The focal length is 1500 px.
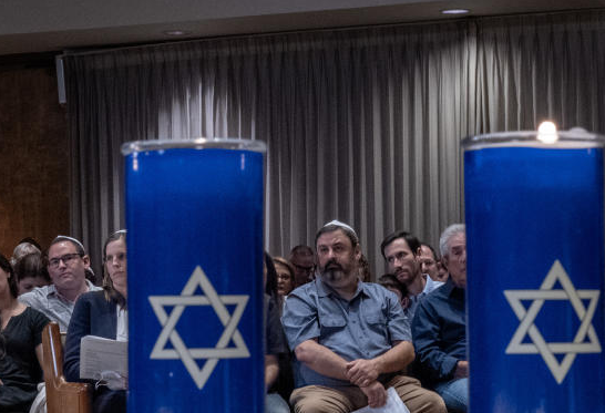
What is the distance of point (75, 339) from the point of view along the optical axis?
6.01m

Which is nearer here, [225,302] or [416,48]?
[225,302]

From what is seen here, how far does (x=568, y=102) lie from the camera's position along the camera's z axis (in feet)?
34.1

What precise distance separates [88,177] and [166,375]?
10.4 m

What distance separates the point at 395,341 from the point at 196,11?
455 cm

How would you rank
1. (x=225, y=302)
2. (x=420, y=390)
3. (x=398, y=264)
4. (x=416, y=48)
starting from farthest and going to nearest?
1. (x=416, y=48)
2. (x=398, y=264)
3. (x=420, y=390)
4. (x=225, y=302)

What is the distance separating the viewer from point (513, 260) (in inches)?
55.7

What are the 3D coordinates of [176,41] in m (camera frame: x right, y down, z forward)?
(-0.93, -1.22, 11.14)

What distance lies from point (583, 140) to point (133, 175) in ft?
1.41

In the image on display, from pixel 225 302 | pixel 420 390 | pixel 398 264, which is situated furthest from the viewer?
pixel 398 264

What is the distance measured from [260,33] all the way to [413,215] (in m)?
1.71

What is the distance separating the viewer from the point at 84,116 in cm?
1157

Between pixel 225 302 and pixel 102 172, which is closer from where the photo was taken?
pixel 225 302

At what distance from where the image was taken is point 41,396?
18.6 feet

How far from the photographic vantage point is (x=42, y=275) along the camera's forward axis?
27.3 feet

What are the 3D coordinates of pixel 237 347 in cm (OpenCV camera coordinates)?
(-6, 12, 131)

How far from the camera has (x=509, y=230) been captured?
4.67 ft

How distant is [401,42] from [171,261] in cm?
955

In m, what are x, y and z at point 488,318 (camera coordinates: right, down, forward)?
(0.18, 0.11, 1.43)

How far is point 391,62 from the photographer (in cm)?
1079

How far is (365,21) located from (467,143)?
919 centimetres

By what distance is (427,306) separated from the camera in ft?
19.8
